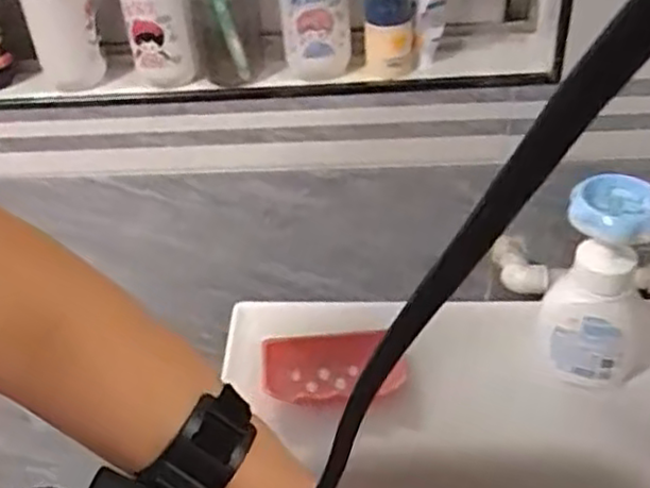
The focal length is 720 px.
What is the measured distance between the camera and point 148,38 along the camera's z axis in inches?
29.51

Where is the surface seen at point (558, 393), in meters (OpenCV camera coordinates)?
(0.204, 0.131, 0.657)

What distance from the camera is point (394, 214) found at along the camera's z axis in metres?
0.888

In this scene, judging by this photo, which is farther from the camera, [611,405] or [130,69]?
[130,69]

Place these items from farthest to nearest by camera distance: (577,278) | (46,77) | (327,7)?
(46,77)
(327,7)
(577,278)

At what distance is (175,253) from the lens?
939mm

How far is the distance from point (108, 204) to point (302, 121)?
10.75 inches

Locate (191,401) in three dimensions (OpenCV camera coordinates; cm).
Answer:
(-7.0, 8.3, 38.0)

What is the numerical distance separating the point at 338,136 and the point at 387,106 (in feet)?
0.211

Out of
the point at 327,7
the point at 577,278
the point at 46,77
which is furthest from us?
the point at 46,77

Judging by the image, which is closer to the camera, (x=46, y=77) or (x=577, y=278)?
(x=577, y=278)

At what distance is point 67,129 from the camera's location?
83.2 cm

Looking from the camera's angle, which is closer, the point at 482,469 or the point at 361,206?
the point at 482,469

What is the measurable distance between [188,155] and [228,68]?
0.120 m

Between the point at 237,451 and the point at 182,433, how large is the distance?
0.030m

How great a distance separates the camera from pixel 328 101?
0.799 m

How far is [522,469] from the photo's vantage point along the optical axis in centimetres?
63.5

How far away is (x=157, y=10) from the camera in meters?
0.730

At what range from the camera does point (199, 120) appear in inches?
31.91

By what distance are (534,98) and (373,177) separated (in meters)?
0.197

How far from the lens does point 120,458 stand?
0.374m

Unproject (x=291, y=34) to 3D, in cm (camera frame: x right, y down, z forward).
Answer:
(-3.6, -22.5, 76.6)

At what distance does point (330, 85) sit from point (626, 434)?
1.454ft
